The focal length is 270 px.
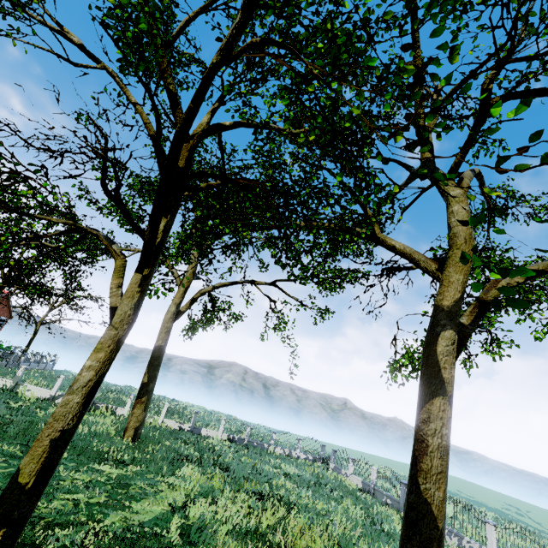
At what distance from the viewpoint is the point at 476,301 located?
25.3 feet

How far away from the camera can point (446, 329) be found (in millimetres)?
6969

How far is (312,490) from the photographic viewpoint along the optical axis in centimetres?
1984

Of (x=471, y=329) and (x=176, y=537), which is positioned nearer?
(x=471, y=329)

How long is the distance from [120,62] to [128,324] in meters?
6.39

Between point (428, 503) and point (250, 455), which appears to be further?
point (250, 455)

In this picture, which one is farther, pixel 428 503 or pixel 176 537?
pixel 176 537

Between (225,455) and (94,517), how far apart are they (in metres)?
13.7

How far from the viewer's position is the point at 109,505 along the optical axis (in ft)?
34.9

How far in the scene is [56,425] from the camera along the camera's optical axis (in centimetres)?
637

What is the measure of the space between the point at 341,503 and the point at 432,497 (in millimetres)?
18400

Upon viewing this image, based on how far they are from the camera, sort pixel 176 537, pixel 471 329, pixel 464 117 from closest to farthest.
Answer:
pixel 464 117 → pixel 471 329 → pixel 176 537

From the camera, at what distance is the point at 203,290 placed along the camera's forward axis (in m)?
24.0

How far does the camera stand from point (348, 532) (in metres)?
13.8

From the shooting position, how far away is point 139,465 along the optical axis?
620 inches

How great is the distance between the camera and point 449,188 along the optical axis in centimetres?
920

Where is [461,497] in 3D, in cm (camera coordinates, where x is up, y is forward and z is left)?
(-3394, 4169, -2860)

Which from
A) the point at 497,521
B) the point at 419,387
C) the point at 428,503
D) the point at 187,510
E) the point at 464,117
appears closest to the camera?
the point at 464,117

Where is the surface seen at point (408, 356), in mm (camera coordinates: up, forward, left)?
(-3798, 12594, -6198)

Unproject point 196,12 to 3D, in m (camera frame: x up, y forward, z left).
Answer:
(8.44, 8.84, 2.50)

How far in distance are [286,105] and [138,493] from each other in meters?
16.5

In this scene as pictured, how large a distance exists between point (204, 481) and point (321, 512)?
741 cm

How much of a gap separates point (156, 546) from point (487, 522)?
60.2ft
